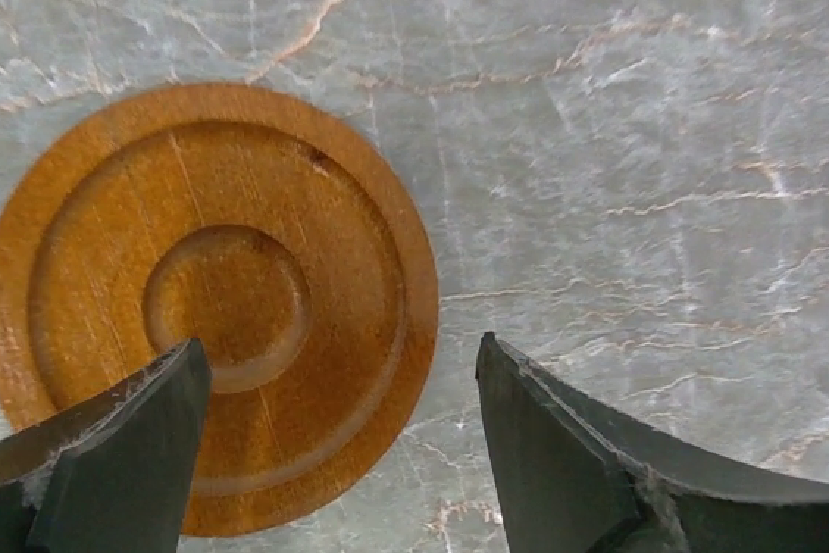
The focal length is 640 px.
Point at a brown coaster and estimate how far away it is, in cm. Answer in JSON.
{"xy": [210, 219], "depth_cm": 15.4}
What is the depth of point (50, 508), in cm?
7.0
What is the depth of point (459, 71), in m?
0.180
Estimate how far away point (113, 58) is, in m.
0.155
